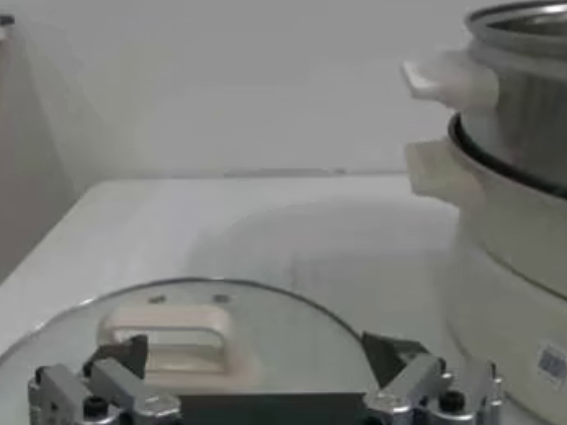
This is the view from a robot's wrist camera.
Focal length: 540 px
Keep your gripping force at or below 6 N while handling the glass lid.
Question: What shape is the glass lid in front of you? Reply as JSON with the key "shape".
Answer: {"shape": "round"}

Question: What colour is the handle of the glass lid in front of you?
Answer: The handle is off-white.

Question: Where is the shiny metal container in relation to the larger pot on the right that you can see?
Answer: The metal container is on top of the larger pot.

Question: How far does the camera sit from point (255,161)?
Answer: 71.4 cm

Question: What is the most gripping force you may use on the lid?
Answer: You may use at most 6 N.

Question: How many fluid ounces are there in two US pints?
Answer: 32 US fluid ounces

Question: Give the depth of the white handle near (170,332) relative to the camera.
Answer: 34.8 cm

